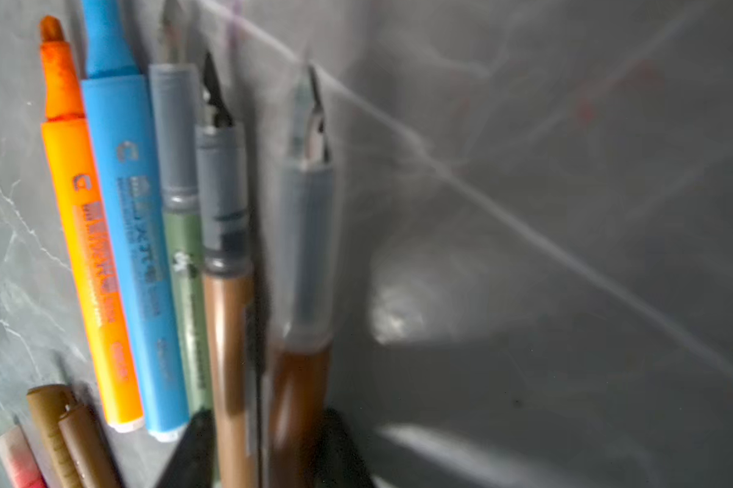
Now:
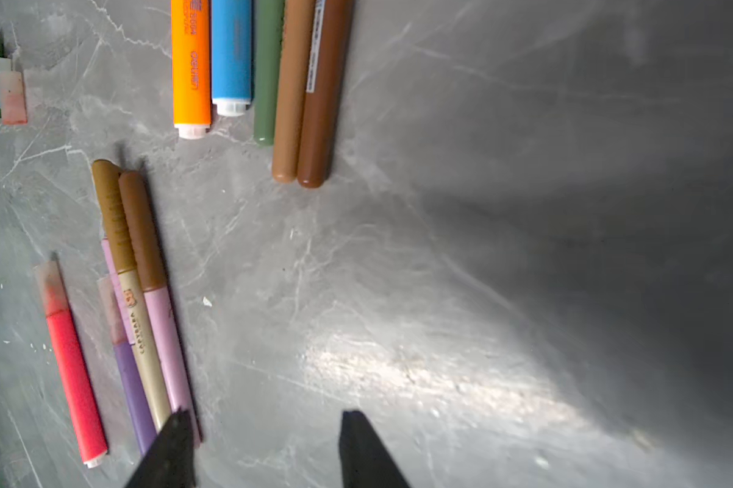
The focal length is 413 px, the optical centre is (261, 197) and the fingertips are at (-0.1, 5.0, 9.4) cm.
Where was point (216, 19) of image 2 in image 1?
[132, 330]
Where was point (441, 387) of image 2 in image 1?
out of view
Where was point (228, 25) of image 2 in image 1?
[149, 348]
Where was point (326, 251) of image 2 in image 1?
out of view
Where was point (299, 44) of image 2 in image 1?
[232, 411]
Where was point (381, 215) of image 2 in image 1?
out of view
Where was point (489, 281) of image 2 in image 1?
out of view
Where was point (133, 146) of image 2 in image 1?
[72, 365]
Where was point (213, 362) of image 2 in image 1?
out of view
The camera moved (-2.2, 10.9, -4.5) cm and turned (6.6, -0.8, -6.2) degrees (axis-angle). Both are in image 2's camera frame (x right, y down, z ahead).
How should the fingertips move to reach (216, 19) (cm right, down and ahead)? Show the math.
Same point in image 1: (132, 330)
Lens distortion: small
Without the rotation = (132, 330) rotated by (-6.6, 0.8, 6.2) degrees = (116, 369)
Disparity in y = 369 - 19 = 350 px
Pixels from centre = 369 - 197 = 172 px
Depth = (focal length * move down - pixels from centre * move ahead) / disparity = (413 * 10.9 - 172 * (-4.5)) / 350 = (4501.7 - (-774)) / 350 = 5275.7 / 350 = 15.1 cm
Right of the camera ≈ -1.7 cm
Down from the camera ≈ -6.1 cm
From the fingertips = (right, down, depth) - fingertips = (-1.7, -6.1, 15.1) - (-0.1, 5.0, 9.4) = (-1.6, -11.1, 5.7) cm
Between the fingers? no
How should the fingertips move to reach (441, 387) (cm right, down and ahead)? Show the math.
Same point in image 1: out of view, so can't triangulate
Depth ≈ 13.0 cm
Right of the camera ≈ 5.7 cm
Down from the camera ≈ 5.6 cm
From the fingertips = (right, down, depth) - fingertips = (5.7, 5.6, 13.0) - (-0.1, 5.0, 9.4) = (5.8, 0.6, 3.6) cm
Between the fingers? no
